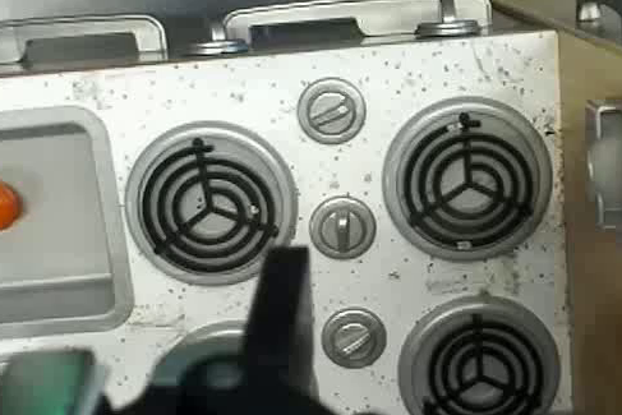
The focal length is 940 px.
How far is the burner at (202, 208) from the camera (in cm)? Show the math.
Real size: about 12.9 cm
Opposite edges: (151, 260), (266, 145)
Size in the image = sqrt((266 - 151)^2 + (260 - 145)^2) = 163 px
Depth = focal length * real size / size in the image = 940 * 12.9 / 163 = 74.4 cm
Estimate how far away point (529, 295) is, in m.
0.77
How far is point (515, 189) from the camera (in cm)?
75.1
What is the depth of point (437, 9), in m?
0.81
